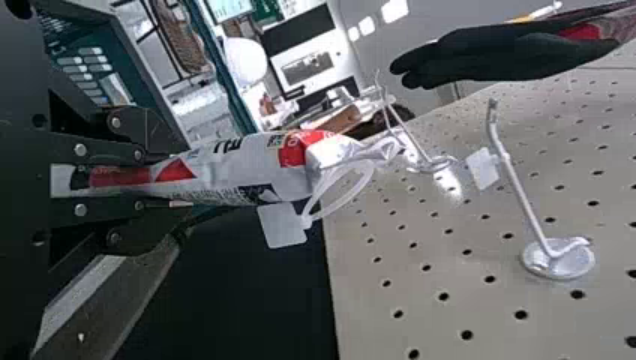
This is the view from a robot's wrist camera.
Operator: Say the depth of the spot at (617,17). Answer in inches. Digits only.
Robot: 11.4
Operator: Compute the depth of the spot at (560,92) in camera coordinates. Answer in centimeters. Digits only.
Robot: 40.2
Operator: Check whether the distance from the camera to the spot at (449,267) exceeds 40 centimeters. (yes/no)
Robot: no
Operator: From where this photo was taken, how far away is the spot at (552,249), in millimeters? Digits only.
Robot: 189
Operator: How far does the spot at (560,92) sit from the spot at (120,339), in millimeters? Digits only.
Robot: 602
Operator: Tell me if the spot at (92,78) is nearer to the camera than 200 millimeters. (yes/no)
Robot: no
